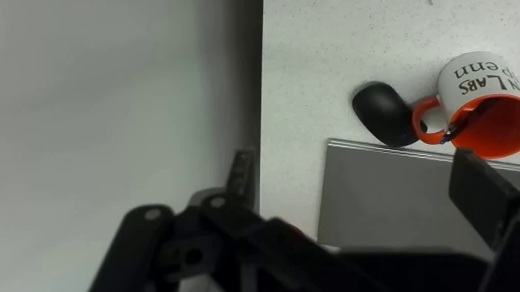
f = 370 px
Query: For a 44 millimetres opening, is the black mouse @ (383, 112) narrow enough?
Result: no
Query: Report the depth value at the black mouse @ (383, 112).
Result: Roughly 48.8 centimetres from the viewpoint.
